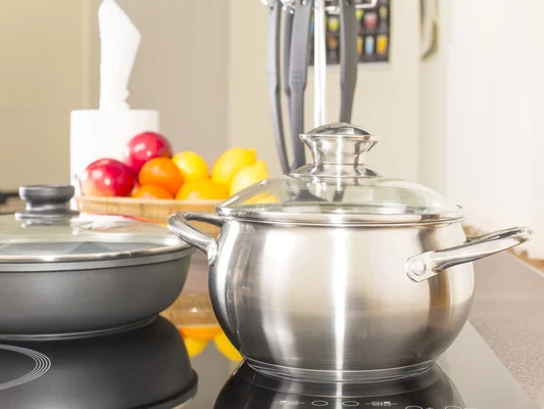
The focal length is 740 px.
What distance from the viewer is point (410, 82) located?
14.5 ft

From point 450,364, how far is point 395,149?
398 cm

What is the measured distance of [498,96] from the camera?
7.78 feet

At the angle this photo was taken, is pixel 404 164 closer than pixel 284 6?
No

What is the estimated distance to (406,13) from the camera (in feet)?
14.4

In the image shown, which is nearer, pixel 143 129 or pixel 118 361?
pixel 118 361

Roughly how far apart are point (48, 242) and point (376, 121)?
155 inches

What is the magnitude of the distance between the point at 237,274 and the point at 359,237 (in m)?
0.09

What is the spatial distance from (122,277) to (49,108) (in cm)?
437

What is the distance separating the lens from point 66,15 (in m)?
4.59

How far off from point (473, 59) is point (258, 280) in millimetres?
2747

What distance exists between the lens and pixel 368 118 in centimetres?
442

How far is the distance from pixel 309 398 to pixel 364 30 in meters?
4.17

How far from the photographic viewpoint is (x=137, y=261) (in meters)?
0.61

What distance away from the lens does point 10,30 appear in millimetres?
4554

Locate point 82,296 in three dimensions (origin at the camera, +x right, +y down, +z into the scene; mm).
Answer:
(-151, 73, 587)

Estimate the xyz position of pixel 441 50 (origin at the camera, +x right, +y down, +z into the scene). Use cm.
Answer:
(89, -81, 389)

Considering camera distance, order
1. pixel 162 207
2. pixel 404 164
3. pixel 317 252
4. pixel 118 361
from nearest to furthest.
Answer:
pixel 317 252 → pixel 118 361 → pixel 162 207 → pixel 404 164

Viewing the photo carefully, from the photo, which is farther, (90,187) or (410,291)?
(90,187)

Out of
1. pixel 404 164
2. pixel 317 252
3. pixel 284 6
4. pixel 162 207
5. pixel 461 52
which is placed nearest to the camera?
pixel 317 252

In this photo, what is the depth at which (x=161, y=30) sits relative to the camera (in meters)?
4.60

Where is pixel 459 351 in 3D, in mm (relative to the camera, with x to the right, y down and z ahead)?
(157, 122, 615)

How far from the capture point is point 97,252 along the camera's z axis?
1.94 feet
